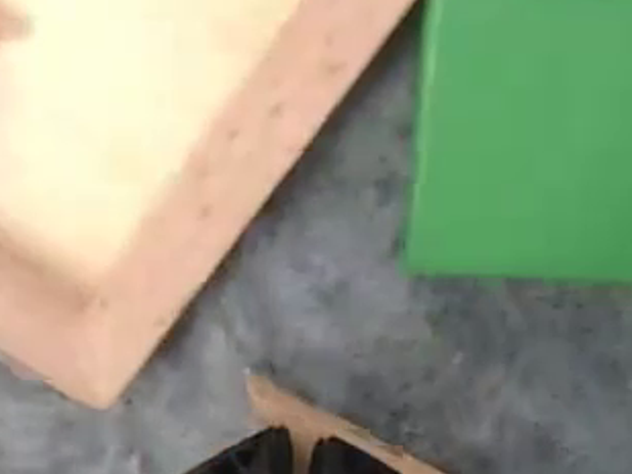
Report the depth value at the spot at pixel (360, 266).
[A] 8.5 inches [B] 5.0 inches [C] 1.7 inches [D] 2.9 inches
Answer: B
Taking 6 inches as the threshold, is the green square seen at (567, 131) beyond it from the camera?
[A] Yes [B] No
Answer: B
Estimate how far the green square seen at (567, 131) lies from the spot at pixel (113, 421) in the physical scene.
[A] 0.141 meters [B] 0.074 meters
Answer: B
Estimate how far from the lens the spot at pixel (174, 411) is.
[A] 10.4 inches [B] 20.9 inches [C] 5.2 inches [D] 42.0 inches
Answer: C
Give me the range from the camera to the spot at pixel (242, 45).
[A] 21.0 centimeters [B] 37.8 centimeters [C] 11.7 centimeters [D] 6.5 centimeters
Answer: C
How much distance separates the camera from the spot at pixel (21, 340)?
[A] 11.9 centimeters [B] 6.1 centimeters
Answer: A
